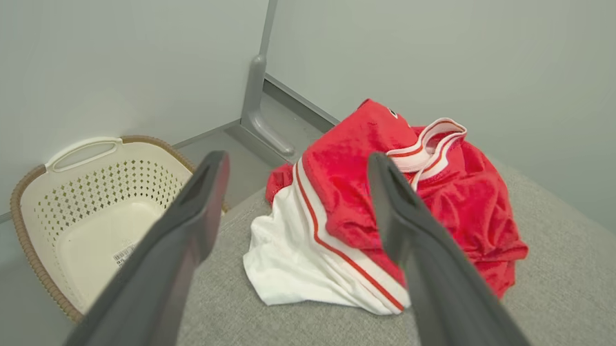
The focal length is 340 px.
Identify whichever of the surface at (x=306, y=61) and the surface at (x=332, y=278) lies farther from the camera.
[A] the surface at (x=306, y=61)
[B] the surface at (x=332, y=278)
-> [A] the surface at (x=306, y=61)
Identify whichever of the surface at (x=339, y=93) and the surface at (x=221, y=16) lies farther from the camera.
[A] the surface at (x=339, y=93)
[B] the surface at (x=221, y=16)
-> [A] the surface at (x=339, y=93)
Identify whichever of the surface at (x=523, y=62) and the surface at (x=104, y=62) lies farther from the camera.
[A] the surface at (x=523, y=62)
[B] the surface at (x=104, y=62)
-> [A] the surface at (x=523, y=62)
